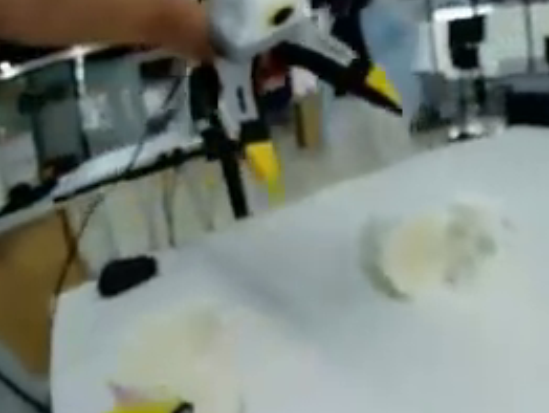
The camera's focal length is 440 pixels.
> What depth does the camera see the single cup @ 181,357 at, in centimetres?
Its depth is about 22.2 cm.
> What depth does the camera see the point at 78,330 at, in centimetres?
Its depth is about 50.9 cm.
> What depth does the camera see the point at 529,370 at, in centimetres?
Its depth is about 25.4 cm.
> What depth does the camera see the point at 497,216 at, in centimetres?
Its depth is about 35.3 cm.
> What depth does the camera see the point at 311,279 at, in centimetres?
Its depth is about 49.2 cm.
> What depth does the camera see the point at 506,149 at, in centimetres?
Its depth is about 88.1 cm.
